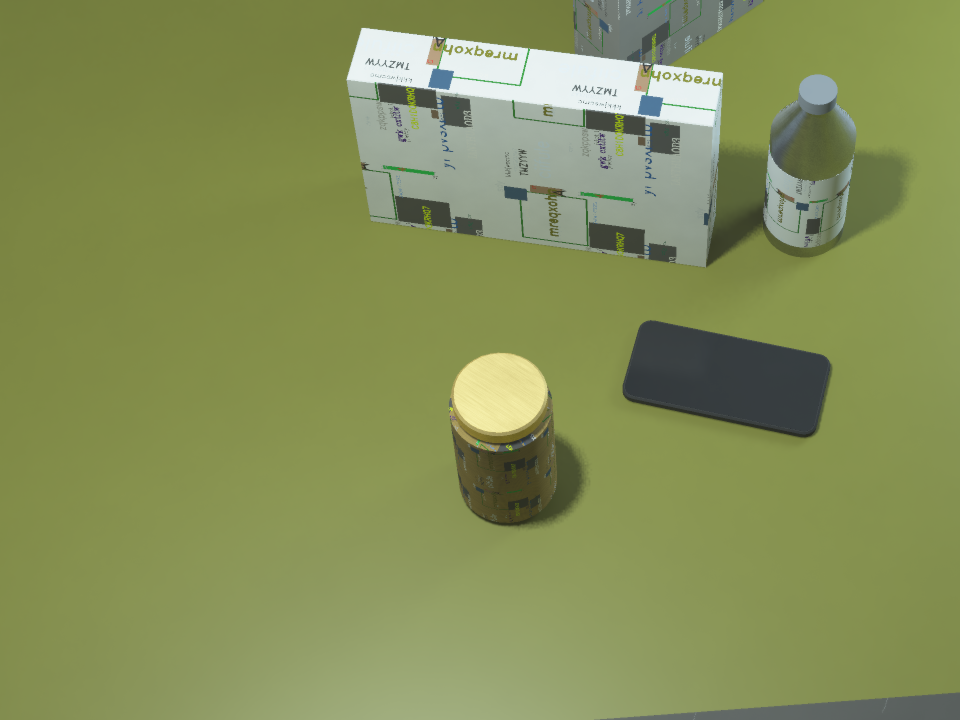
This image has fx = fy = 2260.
(1) how far away is the box at (537, 145) from the camera in this shot
Solution: About 5.9 feet.
(2) Where along the depth axis is the jar at (503, 437), counting from the camera?
Solution: About 5.5 feet.
(3) Depth of the bottle at (809, 171) from the viewer?
Solution: About 5.9 feet.
